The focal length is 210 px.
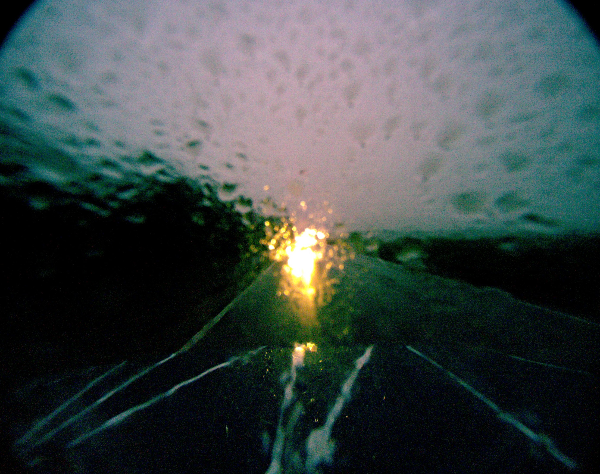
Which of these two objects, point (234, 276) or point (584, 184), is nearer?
point (584, 184)

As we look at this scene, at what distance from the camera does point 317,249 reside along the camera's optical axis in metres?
25.9

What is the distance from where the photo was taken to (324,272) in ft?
32.2

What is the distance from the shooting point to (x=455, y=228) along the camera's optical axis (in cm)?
236

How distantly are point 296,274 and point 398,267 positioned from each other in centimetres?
601

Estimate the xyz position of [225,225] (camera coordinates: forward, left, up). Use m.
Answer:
(21.10, 7.58, 1.36)

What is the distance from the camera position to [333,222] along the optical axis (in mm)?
2597

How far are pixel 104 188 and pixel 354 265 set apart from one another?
12399 mm

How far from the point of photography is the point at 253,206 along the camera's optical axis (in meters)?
35.0

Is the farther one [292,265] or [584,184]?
[292,265]

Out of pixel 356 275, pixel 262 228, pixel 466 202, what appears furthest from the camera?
pixel 262 228

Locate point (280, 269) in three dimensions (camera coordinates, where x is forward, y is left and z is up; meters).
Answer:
(11.27, 1.08, -1.58)

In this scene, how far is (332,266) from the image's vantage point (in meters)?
11.5

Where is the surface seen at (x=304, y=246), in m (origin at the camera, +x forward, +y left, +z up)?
(27.87, -0.37, -0.94)

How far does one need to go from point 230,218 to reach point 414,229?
2547 cm

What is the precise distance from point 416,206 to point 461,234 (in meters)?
0.54

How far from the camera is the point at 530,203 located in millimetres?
1865

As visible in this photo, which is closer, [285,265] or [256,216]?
[285,265]

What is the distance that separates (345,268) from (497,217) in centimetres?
916

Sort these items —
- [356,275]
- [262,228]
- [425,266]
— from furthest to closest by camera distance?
[262,228], [425,266], [356,275]

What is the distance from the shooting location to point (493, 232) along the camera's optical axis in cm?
195

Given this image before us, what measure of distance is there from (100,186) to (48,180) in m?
1.59

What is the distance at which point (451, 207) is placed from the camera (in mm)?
2172
